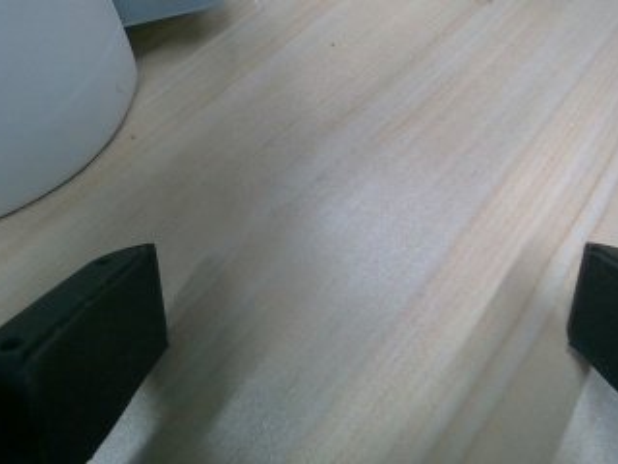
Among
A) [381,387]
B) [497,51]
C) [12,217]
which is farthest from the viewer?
[497,51]

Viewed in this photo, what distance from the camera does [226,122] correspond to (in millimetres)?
127

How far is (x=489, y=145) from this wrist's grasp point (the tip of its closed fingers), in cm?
5.2

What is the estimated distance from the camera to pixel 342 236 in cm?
10.9

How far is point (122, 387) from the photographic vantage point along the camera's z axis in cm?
7.2

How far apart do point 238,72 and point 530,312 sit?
0.111 meters

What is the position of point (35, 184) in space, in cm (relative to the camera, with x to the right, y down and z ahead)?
(-7.0, -1.2, 11.0)

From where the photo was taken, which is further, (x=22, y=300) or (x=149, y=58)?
(x=149, y=58)

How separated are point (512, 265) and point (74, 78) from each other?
0.384 ft

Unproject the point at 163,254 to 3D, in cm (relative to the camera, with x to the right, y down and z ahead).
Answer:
(-3.7, 0.6, 10.8)

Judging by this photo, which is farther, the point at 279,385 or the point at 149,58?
the point at 149,58

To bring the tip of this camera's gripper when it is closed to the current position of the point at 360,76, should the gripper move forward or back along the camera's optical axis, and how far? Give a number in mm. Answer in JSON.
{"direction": "forward", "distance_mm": 22}

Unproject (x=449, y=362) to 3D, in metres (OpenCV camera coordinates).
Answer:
(0.032, 0.030, 0.094)

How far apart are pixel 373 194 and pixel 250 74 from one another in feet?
0.193

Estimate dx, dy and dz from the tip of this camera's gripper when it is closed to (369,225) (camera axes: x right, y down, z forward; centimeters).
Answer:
(0.2, -0.9, -0.3)

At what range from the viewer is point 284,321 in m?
0.099

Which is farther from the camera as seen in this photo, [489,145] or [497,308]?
[489,145]

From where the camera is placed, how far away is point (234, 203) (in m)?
0.114

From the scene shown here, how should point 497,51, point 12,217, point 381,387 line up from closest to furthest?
point 381,387
point 12,217
point 497,51

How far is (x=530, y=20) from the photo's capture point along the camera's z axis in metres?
0.146

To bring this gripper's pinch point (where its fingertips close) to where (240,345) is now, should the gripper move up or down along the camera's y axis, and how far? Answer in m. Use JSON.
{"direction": "down", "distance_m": 0.018}

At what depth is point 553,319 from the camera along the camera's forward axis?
97 millimetres

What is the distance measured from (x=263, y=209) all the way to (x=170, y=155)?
1.30 inches

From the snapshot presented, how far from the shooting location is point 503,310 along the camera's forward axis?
98 mm

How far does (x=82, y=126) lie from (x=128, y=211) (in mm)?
24

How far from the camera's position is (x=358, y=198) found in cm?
11.4

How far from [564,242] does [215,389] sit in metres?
0.094
